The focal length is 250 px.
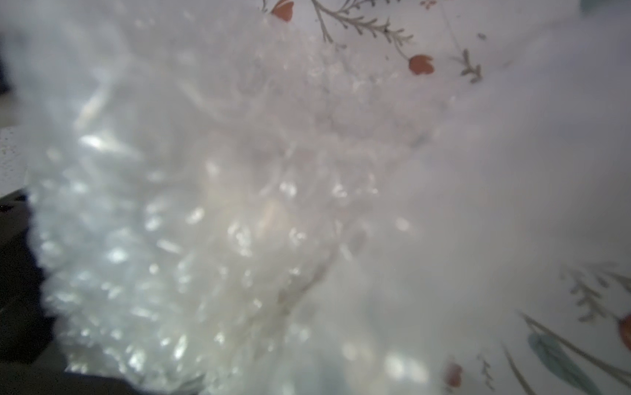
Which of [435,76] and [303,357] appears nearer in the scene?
[303,357]

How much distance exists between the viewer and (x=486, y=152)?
8.6cm

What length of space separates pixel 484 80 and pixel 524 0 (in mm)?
25

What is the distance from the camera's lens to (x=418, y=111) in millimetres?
96

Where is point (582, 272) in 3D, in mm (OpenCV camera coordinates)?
(79, 20, 75)

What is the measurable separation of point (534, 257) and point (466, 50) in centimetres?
6.9

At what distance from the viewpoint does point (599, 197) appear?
7.3 cm

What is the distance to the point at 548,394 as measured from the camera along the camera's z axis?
7.9cm

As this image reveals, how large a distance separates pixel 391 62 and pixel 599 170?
0.073 meters

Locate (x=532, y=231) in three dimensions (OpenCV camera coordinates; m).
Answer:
(0.069, 0.010, 0.080)

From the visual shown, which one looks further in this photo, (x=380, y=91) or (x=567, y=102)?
(x=380, y=91)

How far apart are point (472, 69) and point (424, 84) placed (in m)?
0.016

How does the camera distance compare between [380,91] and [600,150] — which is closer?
[600,150]

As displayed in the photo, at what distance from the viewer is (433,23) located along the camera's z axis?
0.093m

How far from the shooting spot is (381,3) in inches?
4.05

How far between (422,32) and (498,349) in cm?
10.9

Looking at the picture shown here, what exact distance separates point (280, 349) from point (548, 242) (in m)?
0.087

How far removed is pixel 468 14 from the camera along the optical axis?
0.288 ft

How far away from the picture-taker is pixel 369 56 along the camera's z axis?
0.106m

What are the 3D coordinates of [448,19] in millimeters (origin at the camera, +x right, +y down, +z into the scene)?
(50, -62, 91)

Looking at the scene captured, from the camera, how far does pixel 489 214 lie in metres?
0.085
